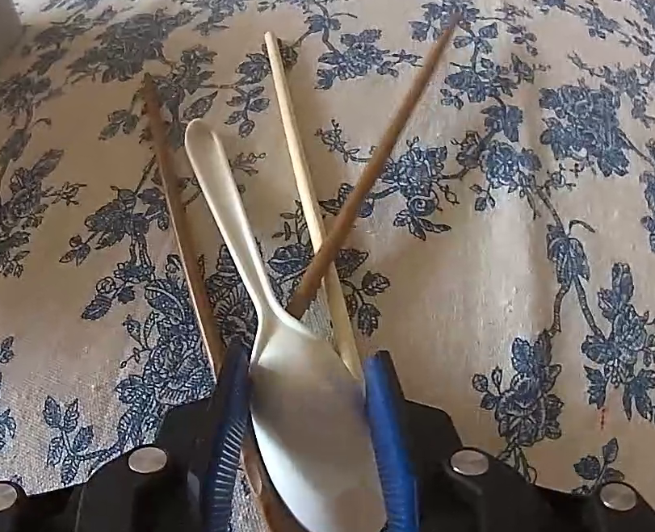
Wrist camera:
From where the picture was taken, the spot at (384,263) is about 6.4 in away.
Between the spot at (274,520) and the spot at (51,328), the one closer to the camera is the spot at (274,520).
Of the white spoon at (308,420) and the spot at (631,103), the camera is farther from the spot at (631,103).
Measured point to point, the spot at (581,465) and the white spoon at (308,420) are 3.4 in apart.
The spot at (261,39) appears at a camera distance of 8.9 in.
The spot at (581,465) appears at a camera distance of 5.0 in.
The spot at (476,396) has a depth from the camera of 5.5 in.
